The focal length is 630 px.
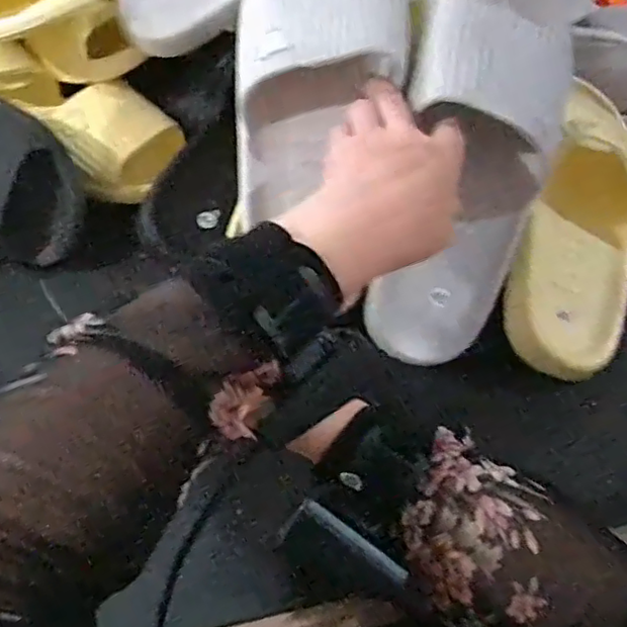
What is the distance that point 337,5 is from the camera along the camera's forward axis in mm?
401

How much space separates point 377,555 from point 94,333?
0.198 meters

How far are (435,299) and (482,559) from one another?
0.576 ft

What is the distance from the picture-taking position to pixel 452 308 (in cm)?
43.5

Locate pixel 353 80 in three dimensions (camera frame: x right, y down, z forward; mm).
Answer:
(26, -151, 401)

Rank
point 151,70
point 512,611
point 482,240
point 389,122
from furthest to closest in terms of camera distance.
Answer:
point 151,70, point 482,240, point 389,122, point 512,611

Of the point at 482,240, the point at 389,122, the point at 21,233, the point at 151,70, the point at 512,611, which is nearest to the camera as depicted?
the point at 512,611

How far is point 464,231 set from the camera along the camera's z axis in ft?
1.391

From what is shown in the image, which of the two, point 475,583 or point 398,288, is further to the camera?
point 398,288

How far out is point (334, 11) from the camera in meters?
0.401

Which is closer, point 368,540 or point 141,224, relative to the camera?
point 368,540

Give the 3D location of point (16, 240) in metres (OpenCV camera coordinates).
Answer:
(-0.226, -0.056, 0.476)

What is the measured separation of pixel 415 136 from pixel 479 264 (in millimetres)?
119

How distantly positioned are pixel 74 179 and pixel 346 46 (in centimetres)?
22.9

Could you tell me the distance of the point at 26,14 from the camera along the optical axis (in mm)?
496

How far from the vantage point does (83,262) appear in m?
0.484

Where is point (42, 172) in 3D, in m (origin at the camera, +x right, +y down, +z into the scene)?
(-0.202, -0.105, 0.464)

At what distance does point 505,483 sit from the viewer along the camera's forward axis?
33.7 centimetres

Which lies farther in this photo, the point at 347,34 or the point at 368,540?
the point at 347,34

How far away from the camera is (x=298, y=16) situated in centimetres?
40.4

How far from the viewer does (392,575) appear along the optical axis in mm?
341

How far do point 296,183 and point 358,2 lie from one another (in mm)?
124

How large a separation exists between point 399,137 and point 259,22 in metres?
0.152
